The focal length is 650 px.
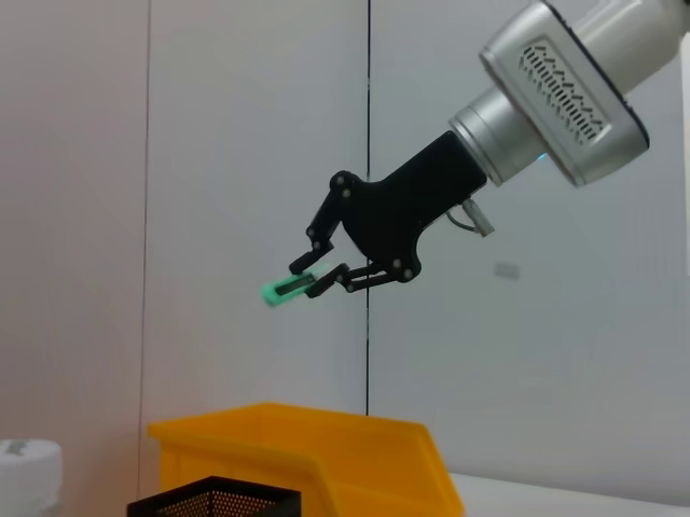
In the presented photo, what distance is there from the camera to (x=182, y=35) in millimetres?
653

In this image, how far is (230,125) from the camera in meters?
0.703

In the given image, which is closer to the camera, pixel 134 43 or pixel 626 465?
pixel 134 43

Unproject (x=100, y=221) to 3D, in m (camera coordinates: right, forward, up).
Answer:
(-0.201, 0.561, 0.034)

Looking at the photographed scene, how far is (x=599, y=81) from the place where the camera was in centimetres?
32.4

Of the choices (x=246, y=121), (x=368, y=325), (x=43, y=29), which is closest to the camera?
(x=43, y=29)

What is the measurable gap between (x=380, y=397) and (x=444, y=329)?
0.137 metres

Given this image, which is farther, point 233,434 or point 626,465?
point 626,465

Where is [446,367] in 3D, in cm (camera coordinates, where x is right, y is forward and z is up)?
(14.4, 86.8, -14.2)

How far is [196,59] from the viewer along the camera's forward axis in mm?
667

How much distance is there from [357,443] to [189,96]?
0.372 meters

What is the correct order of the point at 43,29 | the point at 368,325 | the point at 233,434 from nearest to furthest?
the point at 43,29
the point at 233,434
the point at 368,325

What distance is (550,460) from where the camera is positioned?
800 millimetres

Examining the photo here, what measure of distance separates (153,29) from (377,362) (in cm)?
51.8

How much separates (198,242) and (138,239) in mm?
75

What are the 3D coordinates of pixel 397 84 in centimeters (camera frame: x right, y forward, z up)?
(8.3, 91.6, 24.6)

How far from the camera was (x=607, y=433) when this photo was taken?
2.529 ft

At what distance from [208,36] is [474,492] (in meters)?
0.583

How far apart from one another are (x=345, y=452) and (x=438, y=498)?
0.092 m

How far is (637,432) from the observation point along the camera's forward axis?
75.7 cm

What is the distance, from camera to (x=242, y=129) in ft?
2.362

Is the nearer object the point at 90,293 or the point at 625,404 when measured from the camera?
the point at 90,293

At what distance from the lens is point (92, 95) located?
56.0 cm
